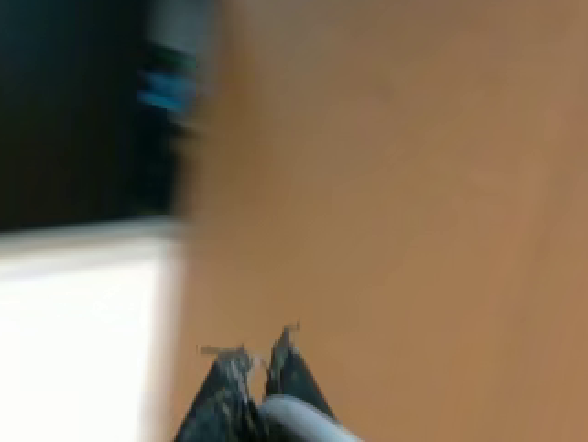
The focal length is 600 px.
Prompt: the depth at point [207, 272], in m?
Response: Around 0.737 m

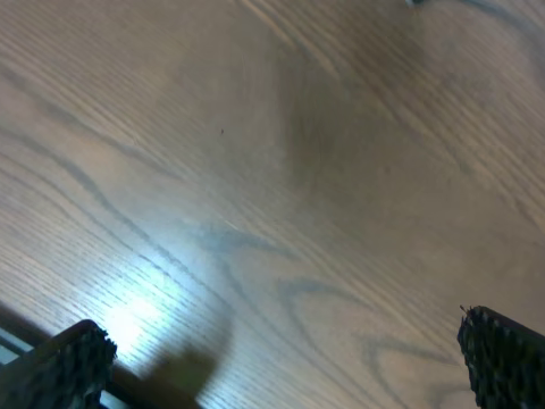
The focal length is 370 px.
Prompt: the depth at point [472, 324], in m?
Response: Around 0.087 m

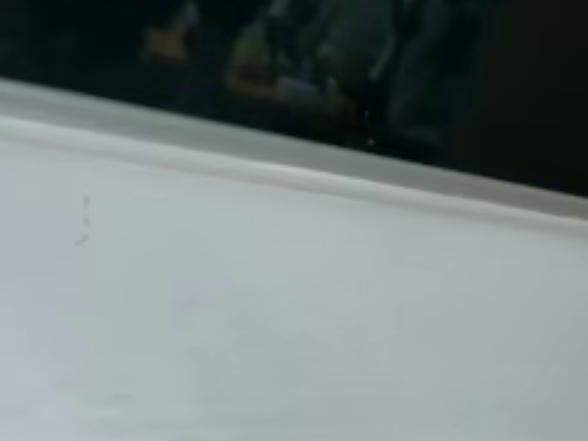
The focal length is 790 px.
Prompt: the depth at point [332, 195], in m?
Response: Around 0.640 m

